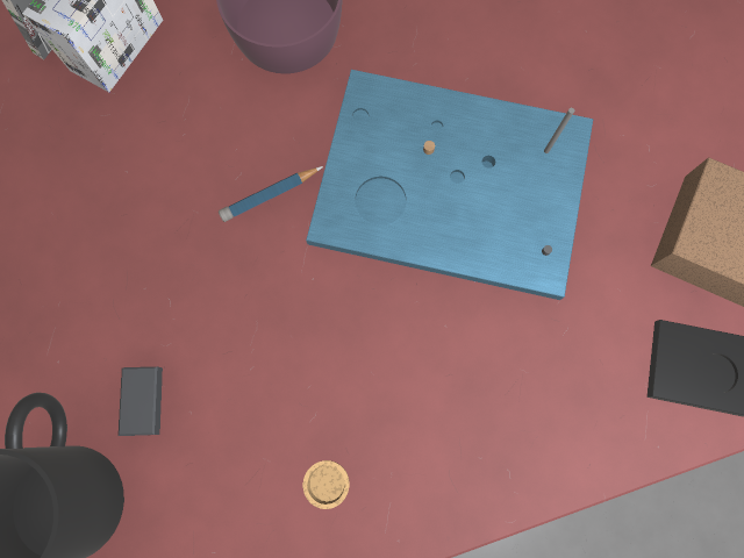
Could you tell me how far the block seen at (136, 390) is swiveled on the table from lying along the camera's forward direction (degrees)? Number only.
2
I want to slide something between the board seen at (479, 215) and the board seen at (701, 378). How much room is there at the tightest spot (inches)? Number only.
3
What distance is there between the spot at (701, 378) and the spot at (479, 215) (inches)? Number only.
8
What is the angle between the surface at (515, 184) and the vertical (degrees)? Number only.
90
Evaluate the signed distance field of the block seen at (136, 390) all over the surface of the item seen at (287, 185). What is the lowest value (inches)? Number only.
5
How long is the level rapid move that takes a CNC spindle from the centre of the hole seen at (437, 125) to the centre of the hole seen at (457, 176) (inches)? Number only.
2
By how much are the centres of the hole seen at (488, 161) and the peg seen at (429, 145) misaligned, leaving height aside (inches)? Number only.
2
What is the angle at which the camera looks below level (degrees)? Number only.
77
